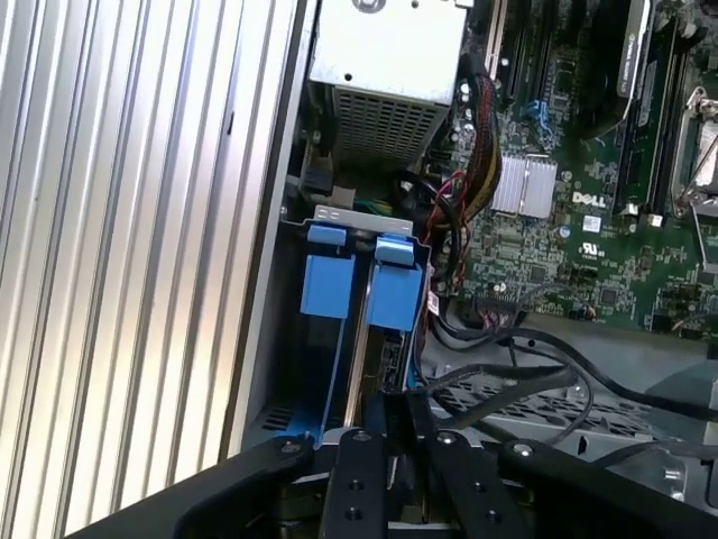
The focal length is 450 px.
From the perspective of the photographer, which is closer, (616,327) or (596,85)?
(596,85)

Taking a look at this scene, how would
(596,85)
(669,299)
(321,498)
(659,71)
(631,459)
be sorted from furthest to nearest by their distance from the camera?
(669,299), (659,71), (596,85), (631,459), (321,498)

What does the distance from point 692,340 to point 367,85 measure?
0.336m

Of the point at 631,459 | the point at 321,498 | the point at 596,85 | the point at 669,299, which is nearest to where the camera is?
the point at 321,498

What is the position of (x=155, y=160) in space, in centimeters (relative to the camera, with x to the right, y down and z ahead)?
(-15.7, -8.9, 34.1)

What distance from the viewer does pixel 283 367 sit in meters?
0.324

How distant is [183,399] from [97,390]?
0.214ft

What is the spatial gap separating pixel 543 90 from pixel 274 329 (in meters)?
0.273

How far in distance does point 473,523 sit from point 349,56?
178 millimetres

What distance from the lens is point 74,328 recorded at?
335mm

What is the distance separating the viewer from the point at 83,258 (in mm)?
336

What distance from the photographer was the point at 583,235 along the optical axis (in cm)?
34.0

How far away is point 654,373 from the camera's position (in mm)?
353

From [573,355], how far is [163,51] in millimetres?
398

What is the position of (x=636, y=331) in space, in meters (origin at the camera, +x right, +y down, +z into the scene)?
(0.223, 0.045, 0.353)

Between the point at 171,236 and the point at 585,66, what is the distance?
0.339 m

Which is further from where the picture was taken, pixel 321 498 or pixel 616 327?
pixel 616 327

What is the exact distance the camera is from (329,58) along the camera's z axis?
0.187 meters

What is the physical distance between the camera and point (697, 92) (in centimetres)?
34.2

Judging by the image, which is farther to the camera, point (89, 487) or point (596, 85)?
point (89, 487)

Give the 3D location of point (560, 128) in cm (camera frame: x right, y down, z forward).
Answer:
(15.5, -11.3, 33.8)

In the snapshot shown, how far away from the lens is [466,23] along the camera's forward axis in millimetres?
193

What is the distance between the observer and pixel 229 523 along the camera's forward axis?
89 millimetres
